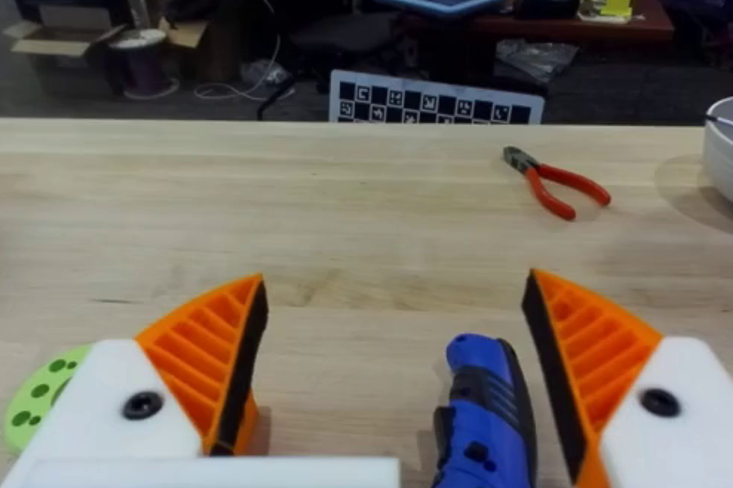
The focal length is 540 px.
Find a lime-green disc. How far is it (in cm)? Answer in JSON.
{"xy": [36, 395], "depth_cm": 32.8}
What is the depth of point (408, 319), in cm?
39.7
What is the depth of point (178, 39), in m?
2.978
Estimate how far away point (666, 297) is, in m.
0.410
